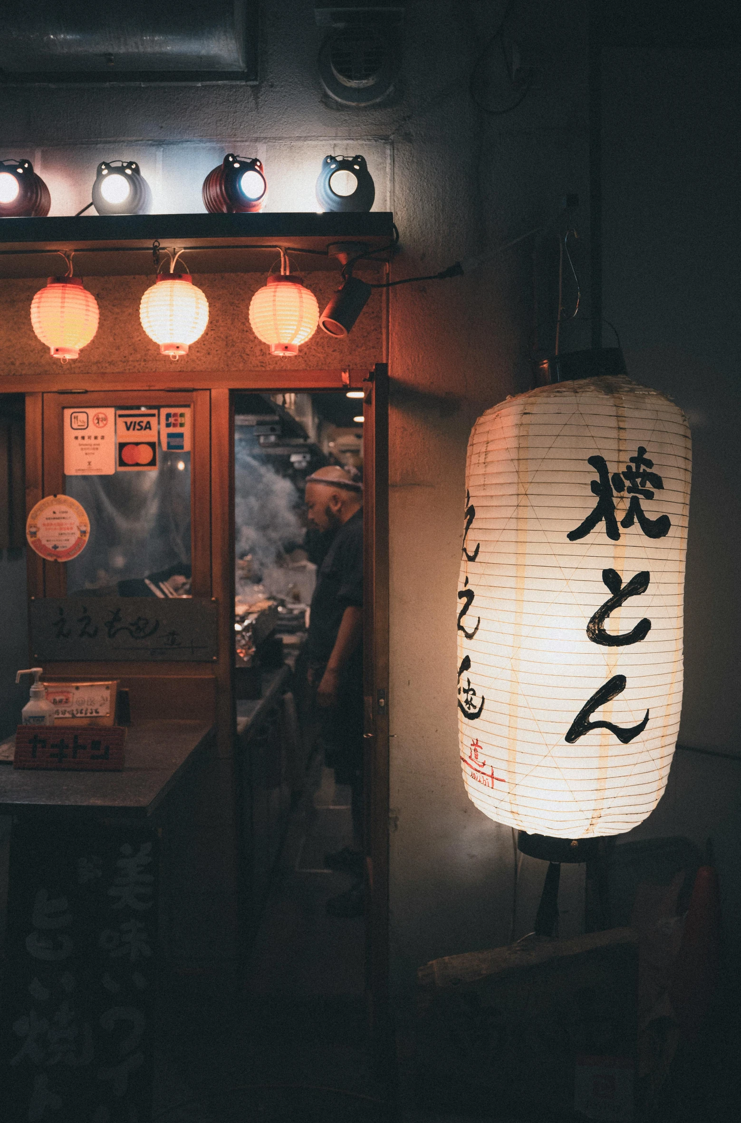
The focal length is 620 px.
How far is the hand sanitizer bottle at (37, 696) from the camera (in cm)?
331.2
